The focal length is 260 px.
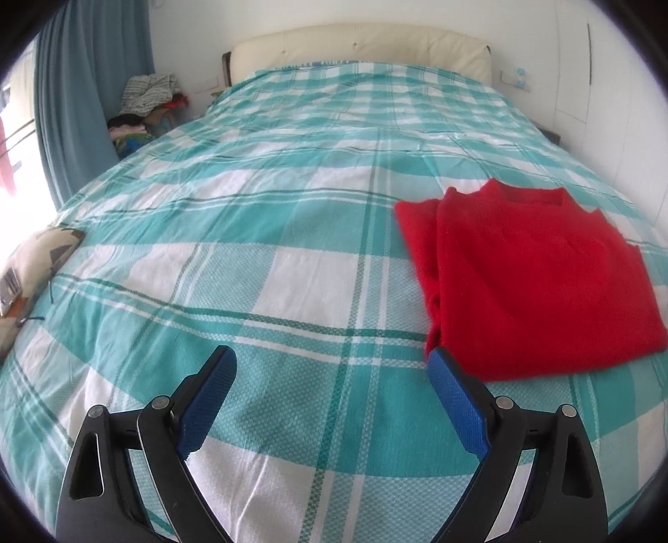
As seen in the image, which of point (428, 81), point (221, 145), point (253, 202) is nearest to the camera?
point (253, 202)

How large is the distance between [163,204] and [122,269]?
5.71 inches

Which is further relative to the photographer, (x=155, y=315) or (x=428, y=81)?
(x=428, y=81)

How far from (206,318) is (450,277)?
0.606ft

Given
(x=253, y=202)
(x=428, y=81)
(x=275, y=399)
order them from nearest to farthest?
(x=275, y=399)
(x=253, y=202)
(x=428, y=81)

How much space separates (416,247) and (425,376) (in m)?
0.104

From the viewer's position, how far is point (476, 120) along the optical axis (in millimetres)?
674

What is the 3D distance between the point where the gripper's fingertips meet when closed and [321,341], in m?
0.037

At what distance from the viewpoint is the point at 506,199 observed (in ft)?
0.802

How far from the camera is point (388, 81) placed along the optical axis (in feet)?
3.090

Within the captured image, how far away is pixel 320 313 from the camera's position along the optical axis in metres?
0.182

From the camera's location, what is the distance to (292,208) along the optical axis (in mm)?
262

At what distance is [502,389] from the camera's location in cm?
11.9

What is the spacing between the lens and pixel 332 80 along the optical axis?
0.987 meters

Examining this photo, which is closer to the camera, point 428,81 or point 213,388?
point 213,388

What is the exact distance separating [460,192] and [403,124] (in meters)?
0.457

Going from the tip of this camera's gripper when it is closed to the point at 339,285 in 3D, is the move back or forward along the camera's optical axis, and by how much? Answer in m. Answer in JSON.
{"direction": "forward", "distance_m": 0.068}

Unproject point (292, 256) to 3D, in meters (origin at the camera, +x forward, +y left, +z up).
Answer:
(0.220, 0.033, 0.017)

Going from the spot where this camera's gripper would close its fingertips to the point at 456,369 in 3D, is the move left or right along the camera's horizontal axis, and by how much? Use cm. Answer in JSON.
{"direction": "right", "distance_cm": 5.0}

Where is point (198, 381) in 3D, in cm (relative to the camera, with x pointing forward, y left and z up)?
(8.0, 4.8, -3.9)

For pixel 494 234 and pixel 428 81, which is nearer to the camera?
pixel 494 234

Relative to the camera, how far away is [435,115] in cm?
66.8

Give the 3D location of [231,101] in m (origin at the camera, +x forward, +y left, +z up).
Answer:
(1.078, 0.532, 0.939)

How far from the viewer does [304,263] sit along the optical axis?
214 mm

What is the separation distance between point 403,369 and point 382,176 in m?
0.245

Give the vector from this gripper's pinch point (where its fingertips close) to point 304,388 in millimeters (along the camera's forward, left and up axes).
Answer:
(12, 15, -32)

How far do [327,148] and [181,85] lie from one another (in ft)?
6.325
